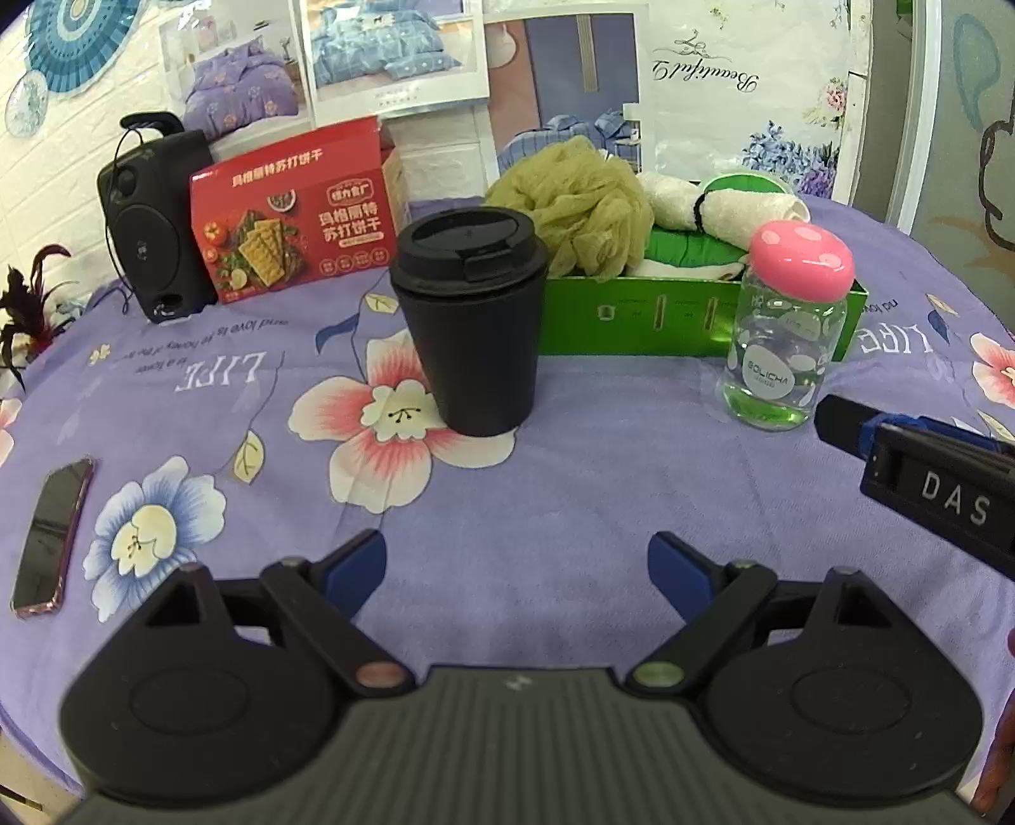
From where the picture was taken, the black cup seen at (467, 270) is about 0.21m away.
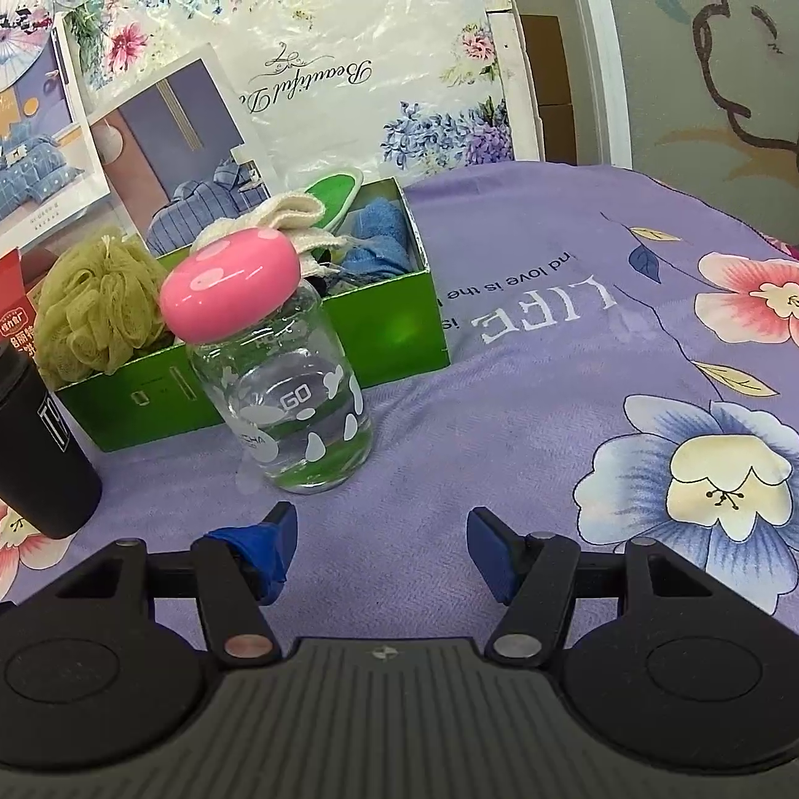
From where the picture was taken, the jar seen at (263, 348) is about 0.19m away.
